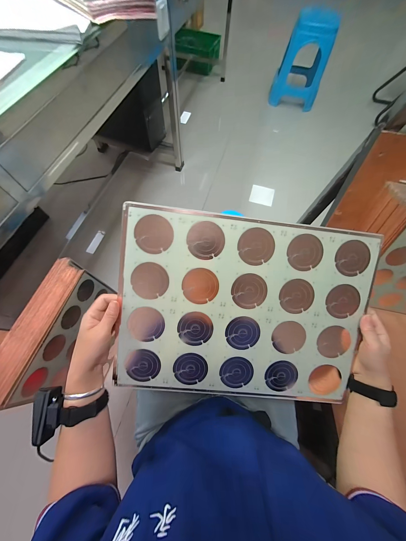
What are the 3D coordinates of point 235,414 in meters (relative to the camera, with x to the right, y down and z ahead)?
(0.069, 0.302, 0.409)

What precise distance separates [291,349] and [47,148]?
0.66 m

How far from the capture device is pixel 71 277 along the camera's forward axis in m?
0.52

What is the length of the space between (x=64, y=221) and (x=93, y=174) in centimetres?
37.3

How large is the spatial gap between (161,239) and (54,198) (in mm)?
1113

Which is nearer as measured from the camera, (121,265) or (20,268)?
(121,265)

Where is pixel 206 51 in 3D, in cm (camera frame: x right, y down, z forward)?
(2.8, -192.2, 171.1)

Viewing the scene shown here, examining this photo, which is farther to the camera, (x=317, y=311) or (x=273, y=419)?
(x=273, y=419)

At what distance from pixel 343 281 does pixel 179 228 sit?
1.003 feet

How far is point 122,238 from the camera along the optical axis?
324 millimetres

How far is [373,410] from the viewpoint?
0.34 m

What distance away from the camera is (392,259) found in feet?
1.79

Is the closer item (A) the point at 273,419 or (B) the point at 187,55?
(A) the point at 273,419

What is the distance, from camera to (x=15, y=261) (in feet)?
3.21

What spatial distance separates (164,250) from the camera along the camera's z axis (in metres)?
0.33

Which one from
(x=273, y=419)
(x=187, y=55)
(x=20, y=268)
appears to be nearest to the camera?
(x=273, y=419)

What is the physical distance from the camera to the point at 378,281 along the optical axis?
606 mm

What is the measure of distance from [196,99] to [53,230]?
1651mm

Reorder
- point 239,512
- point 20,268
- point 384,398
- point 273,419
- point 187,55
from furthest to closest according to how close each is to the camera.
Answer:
point 187,55 > point 20,268 > point 273,419 > point 384,398 > point 239,512

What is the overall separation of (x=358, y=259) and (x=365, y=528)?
0.34m

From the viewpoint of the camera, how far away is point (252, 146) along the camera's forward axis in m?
2.17

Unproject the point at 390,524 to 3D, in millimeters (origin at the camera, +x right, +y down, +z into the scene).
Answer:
(212, 288, 222)

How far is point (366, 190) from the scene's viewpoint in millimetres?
556
